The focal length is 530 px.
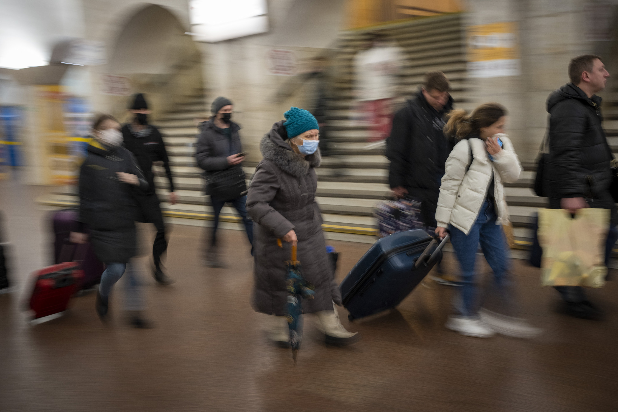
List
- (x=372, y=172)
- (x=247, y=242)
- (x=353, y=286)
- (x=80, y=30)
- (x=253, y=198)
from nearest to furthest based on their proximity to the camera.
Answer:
(x=253, y=198) → (x=353, y=286) → (x=247, y=242) → (x=372, y=172) → (x=80, y=30)

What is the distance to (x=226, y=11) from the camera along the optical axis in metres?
11.3

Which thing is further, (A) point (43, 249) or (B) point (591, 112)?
(A) point (43, 249)

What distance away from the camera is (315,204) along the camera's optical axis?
3.70 m

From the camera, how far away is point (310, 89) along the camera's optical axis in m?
8.88

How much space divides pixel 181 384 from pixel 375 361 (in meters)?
1.27

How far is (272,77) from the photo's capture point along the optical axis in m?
11.2

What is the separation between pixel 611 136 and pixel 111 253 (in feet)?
22.7

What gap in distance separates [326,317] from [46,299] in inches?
98.5

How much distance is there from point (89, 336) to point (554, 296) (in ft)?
12.7

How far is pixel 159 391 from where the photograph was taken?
3.31 meters

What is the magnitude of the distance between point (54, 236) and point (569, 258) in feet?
15.2

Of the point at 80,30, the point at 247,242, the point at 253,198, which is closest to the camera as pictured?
the point at 253,198

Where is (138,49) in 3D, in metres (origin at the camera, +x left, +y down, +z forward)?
(4.83, -4.44, 15.14)

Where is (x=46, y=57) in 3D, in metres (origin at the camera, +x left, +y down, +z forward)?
(8.37, -4.72, 17.00)

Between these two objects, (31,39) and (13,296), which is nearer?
(13,296)

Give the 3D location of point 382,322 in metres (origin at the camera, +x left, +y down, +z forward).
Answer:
(-0.58, 0.92, 4.23)

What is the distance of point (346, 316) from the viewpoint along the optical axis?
14.5ft

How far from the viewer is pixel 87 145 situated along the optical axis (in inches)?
163

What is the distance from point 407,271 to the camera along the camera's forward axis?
3.76m

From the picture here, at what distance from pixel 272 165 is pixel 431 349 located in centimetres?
168

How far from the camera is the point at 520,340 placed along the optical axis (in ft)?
12.3

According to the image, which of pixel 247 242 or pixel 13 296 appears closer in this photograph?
pixel 13 296
